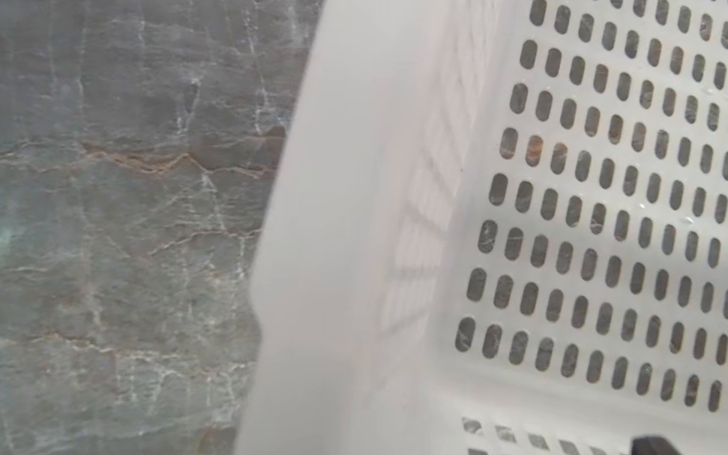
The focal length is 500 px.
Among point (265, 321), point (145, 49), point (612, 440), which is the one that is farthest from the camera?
point (145, 49)

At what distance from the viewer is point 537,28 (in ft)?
0.54

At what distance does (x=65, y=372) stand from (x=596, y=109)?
0.612 feet

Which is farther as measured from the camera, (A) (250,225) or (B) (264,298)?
(A) (250,225)

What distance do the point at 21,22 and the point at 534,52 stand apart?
16.7cm

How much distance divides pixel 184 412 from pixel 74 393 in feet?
0.11

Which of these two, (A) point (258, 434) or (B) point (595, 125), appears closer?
(A) point (258, 434)

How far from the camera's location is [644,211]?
0.525 ft

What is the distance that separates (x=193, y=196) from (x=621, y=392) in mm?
152

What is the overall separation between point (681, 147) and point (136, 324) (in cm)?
18.9

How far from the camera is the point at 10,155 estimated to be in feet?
0.58

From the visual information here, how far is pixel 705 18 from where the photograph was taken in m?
0.16

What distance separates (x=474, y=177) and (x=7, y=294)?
0.482 feet

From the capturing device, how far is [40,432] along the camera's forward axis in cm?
17.6

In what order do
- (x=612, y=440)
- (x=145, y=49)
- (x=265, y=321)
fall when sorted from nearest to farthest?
(x=265, y=321)
(x=612, y=440)
(x=145, y=49)

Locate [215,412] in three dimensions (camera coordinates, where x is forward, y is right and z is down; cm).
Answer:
(17.6, -4.4, 5.4)

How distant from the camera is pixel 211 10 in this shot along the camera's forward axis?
0.580 feet

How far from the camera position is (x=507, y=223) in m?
0.16

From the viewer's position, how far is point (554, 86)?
0.16m

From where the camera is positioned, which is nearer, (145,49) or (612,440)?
(612,440)

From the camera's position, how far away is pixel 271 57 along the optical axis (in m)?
0.18

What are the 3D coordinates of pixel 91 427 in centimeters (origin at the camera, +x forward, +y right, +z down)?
(17.6, -8.0, 5.5)

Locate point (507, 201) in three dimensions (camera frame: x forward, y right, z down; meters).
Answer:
(0.162, 0.048, -0.008)
